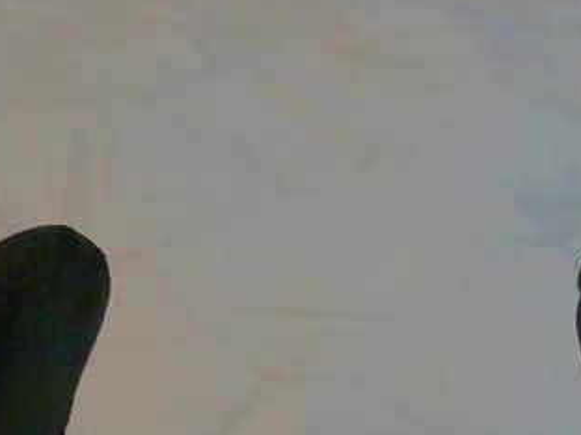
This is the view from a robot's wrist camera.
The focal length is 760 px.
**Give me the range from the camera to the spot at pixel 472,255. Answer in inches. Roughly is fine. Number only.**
13

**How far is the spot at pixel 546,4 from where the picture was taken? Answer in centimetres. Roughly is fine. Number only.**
49

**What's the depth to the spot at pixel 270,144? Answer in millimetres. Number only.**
409

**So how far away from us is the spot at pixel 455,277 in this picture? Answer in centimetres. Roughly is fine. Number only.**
33

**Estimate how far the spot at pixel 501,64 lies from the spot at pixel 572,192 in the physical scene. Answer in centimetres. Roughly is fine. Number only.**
11

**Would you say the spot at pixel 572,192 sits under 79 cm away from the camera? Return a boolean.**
True

